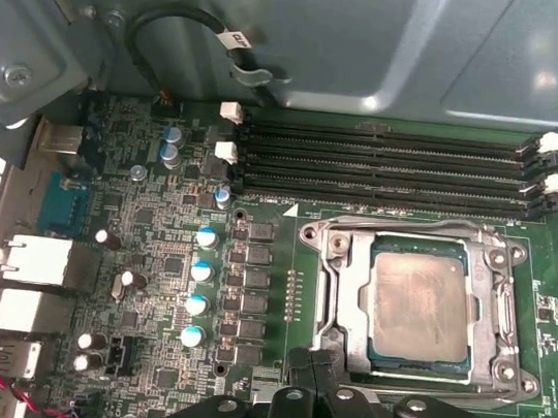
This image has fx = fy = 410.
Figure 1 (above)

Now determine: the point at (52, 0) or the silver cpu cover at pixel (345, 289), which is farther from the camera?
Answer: silver cpu cover at pixel (345, 289)
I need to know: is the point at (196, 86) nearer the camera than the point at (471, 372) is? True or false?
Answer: False.
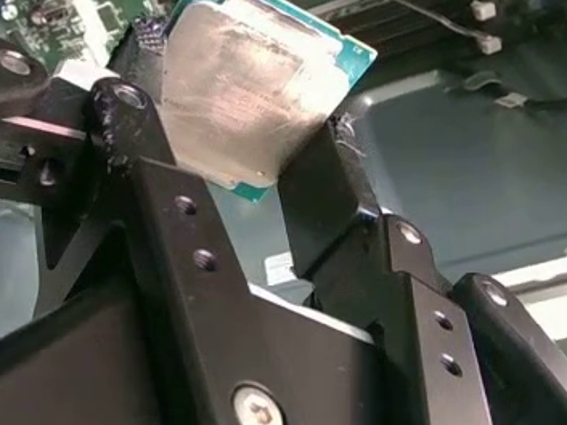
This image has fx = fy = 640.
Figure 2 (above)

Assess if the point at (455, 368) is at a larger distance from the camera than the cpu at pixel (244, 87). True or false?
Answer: False.
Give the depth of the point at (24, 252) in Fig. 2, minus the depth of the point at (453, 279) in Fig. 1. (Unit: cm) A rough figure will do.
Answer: 17
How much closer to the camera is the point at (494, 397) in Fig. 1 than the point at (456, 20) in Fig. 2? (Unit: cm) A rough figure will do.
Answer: 17
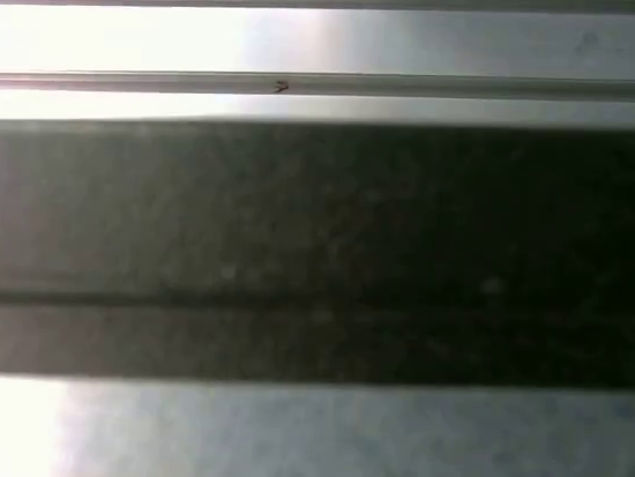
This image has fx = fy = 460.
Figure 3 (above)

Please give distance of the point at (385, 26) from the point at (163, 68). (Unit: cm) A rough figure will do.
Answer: 10
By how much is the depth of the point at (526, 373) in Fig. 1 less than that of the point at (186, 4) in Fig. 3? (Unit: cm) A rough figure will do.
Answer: 4
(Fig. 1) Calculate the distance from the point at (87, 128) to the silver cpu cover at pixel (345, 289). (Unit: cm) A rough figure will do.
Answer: 14
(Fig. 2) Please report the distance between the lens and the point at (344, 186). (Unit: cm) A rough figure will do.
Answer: 14
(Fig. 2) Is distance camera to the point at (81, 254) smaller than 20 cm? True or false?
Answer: True.
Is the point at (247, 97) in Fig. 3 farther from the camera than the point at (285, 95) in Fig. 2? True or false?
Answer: True.
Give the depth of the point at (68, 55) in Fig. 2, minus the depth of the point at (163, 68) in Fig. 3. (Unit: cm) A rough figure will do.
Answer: 12
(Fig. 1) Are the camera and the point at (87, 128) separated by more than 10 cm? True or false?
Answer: True.
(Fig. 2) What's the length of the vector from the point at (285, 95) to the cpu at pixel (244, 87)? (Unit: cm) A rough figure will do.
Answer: 1
